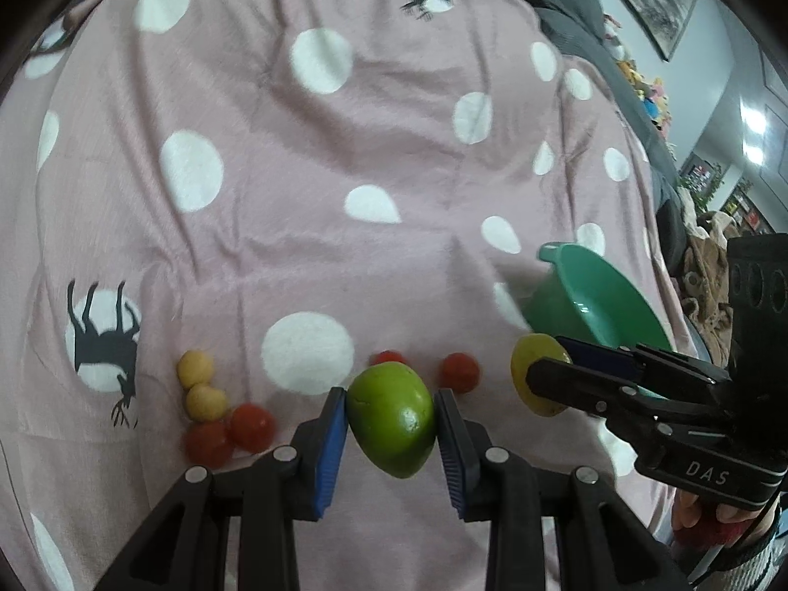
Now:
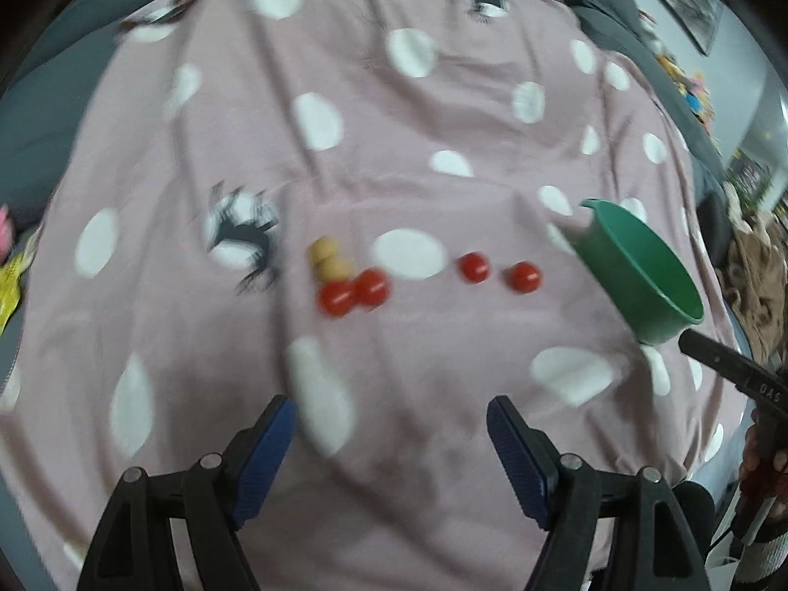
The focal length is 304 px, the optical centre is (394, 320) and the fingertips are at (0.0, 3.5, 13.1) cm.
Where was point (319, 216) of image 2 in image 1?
[189, 309]
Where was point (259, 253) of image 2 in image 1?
[122, 376]
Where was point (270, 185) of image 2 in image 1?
[129, 273]
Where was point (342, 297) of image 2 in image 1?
[215, 443]
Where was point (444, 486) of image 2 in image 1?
out of view
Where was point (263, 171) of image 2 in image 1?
[121, 254]
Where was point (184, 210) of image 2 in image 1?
[50, 315]
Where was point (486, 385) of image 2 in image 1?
[404, 552]
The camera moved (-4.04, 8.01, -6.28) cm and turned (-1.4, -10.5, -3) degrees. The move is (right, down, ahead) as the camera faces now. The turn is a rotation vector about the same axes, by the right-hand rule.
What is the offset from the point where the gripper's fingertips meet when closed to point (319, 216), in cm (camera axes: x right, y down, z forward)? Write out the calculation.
Match in image 1: (189, 309)
Lens distortion: large, but it mostly cancels out here
Without the rotation = (189, 309) rotated by (1.4, 10.5, 3) degrees = (263, 295)
Disparity in y = 295 − 216 = 79 px
Pixels from centre = 295 − 320 = -25 px
Depth = (focal length × move down − pixels from centre × move ahead) ÷ disparity = (304 × 8.01 − (-25) × (-6.28)) ÷ 79 = (2435.04 − 157) ÷ 79 = 2278.04 ÷ 79 = 28.8 cm
Right of the camera ≈ -7.7 cm
Down from the camera ≈ -10.6 cm
From the fingertips = (right, down, depth) − fingertips = (-7.7, -10.6, 28.8) − (0.0, 3.5, 13.1) = (-7.7, -14.1, 15.7) cm
Would closing now pinch that exact spot? no
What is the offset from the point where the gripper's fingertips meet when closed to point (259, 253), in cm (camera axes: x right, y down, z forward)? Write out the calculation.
Match in image 1: (122, 376)
Lens distortion: too large to triangulate
Depth ≈ 23.8 cm
Right of the camera ≈ -11.6 cm
Down from the camera ≈ -5.8 cm
From the fingertips = (right, down, depth) − fingertips = (-11.6, -5.8, 23.8) − (0.0, 3.5, 13.1) = (-11.6, -9.3, 10.7) cm
Would closing now pinch that exact spot? no
